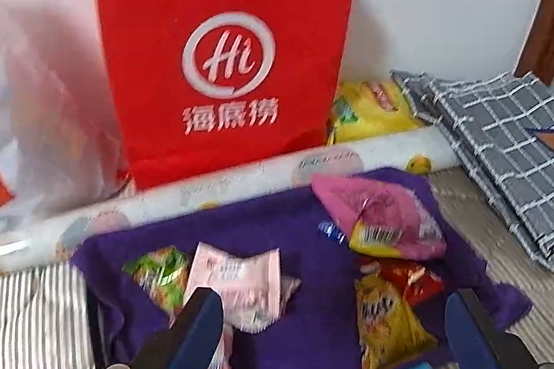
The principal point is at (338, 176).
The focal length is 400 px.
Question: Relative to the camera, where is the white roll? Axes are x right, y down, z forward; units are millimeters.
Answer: (-137, 10, 349)

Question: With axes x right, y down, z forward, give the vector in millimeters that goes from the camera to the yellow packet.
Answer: (41, 100, 276)

